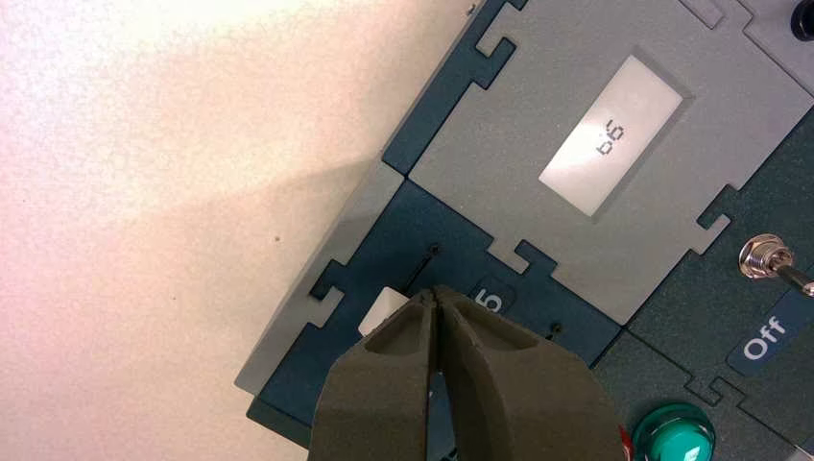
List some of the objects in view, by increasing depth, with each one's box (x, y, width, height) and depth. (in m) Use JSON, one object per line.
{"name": "metal toggle switch", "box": [738, 233, 76, 65], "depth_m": 0.144}
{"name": "green push button", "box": [633, 403, 82, 58], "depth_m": 0.159}

